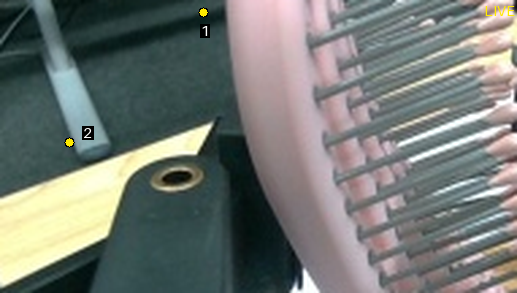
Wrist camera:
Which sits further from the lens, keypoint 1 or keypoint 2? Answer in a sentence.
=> The farther one is keypoint 1.
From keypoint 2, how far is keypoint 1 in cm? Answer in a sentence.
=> My estimate is 64.5 cm.
